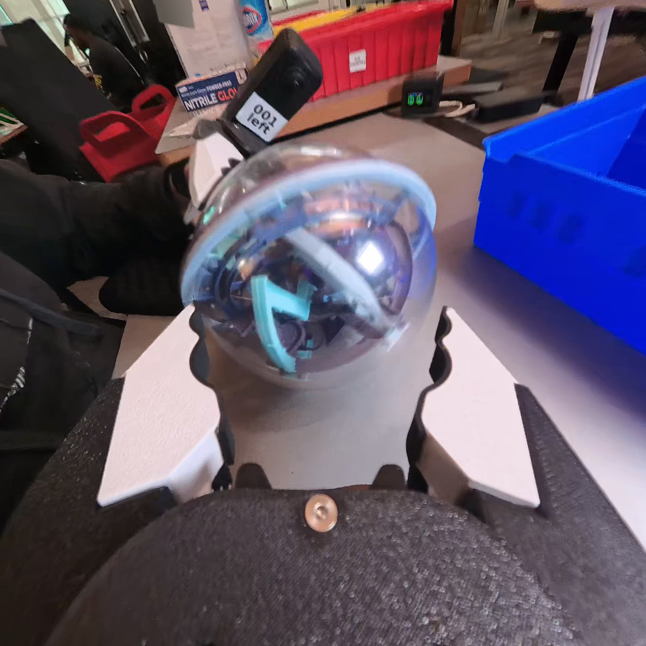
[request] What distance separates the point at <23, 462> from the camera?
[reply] Around 180 millimetres.
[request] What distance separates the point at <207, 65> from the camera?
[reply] Around 887 millimetres.
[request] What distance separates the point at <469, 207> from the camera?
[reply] Around 350 millimetres.
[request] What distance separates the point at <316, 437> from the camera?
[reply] Around 201 millimetres.
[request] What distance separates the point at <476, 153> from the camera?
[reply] Around 436 millimetres.
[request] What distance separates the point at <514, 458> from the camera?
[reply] Around 62 millimetres.
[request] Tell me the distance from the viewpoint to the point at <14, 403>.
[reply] Around 194 millimetres.
